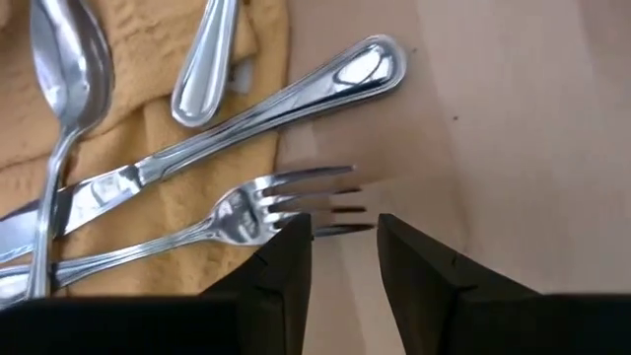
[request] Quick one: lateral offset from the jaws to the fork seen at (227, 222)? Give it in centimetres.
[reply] left 4.7 centimetres
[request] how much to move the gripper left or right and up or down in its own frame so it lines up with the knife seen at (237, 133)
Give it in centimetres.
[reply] left 4.1 centimetres, up 2.6 centimetres
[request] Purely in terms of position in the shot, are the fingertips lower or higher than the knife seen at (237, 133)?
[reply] lower
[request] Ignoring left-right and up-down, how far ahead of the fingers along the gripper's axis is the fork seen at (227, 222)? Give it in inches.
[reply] 0.8 inches
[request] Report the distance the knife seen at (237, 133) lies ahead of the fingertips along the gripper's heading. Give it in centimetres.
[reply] 2.8 centimetres
